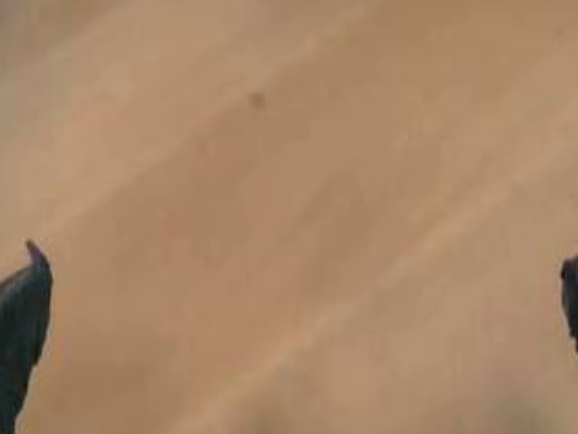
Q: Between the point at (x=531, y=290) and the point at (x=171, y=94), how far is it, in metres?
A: 0.249
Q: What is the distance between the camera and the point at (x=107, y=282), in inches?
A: 13.2
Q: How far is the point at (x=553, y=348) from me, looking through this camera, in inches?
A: 10.2
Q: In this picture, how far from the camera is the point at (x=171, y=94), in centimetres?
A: 40.9
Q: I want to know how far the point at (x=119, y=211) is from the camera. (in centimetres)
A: 36.3
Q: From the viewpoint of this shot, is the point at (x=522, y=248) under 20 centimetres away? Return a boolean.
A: false
